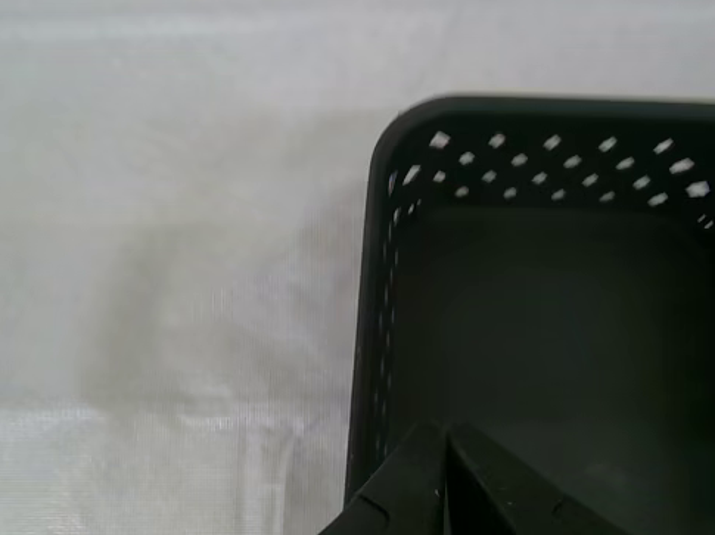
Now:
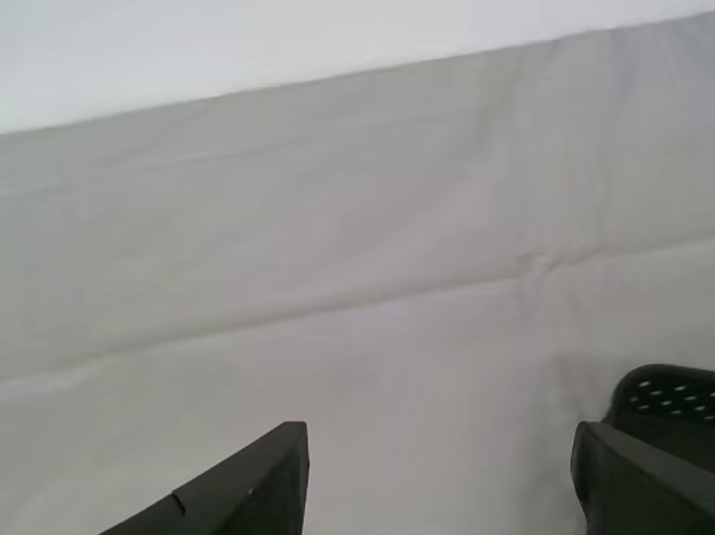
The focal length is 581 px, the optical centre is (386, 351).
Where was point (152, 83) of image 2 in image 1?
out of view
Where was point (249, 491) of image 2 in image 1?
on the gripper
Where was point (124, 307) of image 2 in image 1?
out of view
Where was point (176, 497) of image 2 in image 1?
on the gripper
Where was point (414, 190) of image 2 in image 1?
out of view
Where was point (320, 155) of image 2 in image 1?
out of view
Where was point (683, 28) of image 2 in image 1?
out of view
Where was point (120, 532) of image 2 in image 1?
on the gripper
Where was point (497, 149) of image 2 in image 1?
out of view
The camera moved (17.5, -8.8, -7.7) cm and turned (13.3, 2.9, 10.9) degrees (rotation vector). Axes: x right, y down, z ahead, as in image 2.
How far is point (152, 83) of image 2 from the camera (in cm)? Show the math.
In image 1: out of view, so can't triangulate
Depth ≈ 42.1 cm
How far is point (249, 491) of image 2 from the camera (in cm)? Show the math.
In image 1: it moves with the camera, so can't triangulate
Depth ≈ 7.4 cm
